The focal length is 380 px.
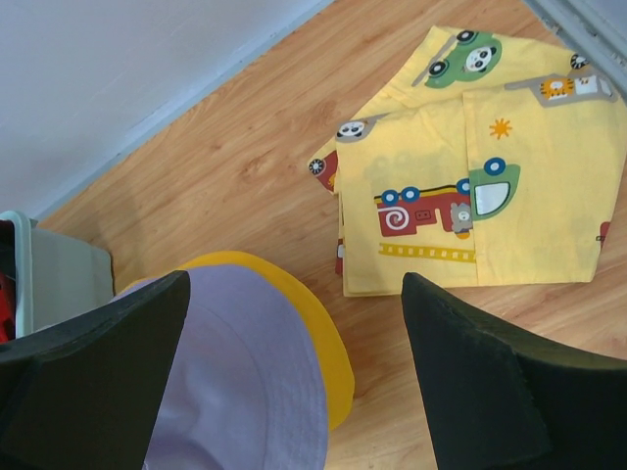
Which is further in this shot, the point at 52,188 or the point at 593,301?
the point at 52,188

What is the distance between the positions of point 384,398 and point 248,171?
31.8 cm

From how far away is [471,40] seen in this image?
0.411 m

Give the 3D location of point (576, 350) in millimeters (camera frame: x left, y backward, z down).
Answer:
(-55, -78, 24)

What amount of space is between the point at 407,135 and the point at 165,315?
346 mm

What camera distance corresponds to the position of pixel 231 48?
1.803 ft

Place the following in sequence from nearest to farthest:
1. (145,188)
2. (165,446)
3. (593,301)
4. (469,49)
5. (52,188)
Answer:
(165,446) < (593,301) < (469,49) < (145,188) < (52,188)

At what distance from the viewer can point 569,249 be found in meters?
0.337

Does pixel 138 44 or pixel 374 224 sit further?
pixel 138 44

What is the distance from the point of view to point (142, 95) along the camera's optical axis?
0.558m

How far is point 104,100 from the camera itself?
1.772 feet

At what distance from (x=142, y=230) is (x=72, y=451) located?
20.43 inches

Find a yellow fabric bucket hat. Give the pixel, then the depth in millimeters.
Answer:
[315, 338], 307 millimeters

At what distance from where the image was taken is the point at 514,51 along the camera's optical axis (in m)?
0.388

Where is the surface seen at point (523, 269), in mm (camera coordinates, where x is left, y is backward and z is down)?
(-198, -352, 35)

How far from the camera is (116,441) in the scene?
9.5 cm

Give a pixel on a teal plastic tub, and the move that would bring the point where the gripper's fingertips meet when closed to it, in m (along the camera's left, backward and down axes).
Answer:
[63,279], offset (0.299, -0.316, 0.039)

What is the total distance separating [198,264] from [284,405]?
5.98 inches

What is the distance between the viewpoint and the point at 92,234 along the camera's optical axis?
0.595 m
